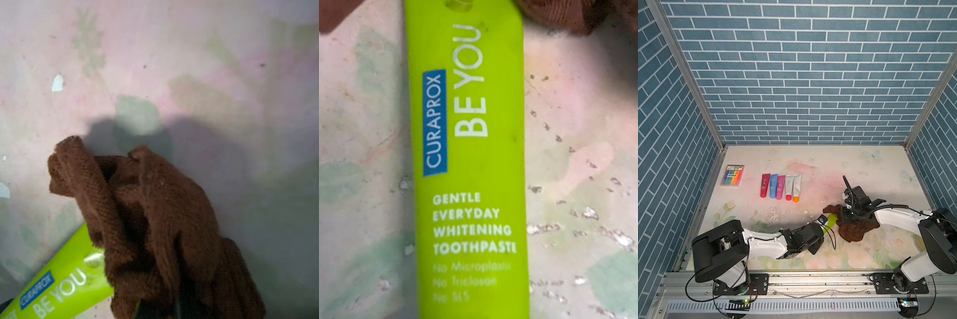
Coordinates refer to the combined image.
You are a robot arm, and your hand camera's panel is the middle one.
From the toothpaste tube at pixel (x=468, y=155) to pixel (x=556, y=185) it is 3.5 cm.
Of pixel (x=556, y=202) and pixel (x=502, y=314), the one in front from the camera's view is pixel (x=502, y=314).
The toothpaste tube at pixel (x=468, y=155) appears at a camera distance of 9.3 cm.
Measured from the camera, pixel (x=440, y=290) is 8.7 cm away.
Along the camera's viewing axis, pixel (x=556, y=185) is 11.2 cm out.
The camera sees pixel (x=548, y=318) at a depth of 10.4 cm.
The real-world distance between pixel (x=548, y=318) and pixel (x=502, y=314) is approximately 2.5 cm.
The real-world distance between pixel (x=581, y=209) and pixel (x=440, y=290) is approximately 5.1 cm.
